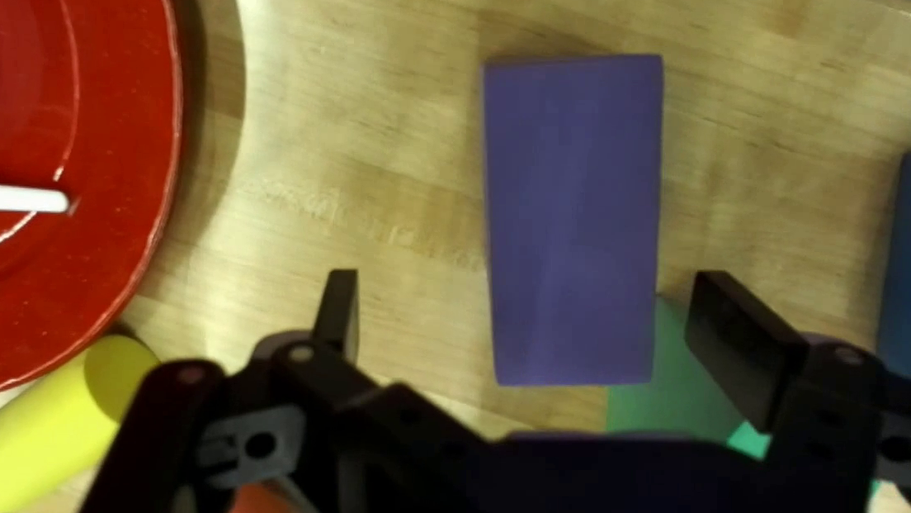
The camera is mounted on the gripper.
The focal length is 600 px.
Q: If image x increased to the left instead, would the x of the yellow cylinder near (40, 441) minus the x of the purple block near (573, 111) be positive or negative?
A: positive
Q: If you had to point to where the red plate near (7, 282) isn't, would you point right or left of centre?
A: right
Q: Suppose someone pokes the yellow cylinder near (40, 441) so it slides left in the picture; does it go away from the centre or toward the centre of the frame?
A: away from the centre
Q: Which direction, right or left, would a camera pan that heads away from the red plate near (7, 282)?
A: right
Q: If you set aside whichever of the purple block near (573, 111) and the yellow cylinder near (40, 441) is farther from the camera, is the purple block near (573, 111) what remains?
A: yes
